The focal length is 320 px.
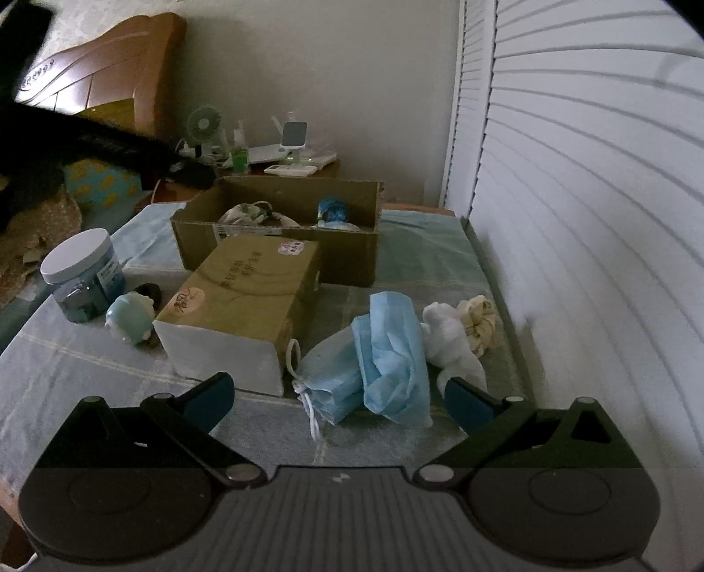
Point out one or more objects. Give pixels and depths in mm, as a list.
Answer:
- lidded jar [84, 277]: 269 mm
- teal figurine [132, 319]: 246 mm
- white soft wad [449, 339]: 214 mm
- open cardboard box [347, 256]: 310 mm
- louvred door [594, 220]: 167 mm
- closed tan carton [247, 299]: 222 mm

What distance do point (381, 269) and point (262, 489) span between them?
318 millimetres

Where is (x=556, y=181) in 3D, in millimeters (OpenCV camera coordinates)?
(181, -100, 219)

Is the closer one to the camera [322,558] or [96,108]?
[322,558]

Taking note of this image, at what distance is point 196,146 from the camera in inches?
33.09

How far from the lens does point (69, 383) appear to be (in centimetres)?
22.1

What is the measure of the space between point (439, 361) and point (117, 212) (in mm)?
886

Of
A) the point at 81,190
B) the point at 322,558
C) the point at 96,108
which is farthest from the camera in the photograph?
the point at 81,190

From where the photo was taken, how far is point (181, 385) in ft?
0.757

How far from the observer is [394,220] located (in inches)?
17.75

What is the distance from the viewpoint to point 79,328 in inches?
11.05

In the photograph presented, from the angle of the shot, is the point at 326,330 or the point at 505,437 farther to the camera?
the point at 326,330

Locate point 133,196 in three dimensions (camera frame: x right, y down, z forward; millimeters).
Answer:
(-611, -313, 798)

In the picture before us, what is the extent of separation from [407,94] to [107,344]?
948 millimetres

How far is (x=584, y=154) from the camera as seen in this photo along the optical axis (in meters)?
0.171

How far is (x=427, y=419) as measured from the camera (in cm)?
19.6

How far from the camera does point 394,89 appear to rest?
31.74 inches

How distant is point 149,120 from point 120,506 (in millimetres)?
1030
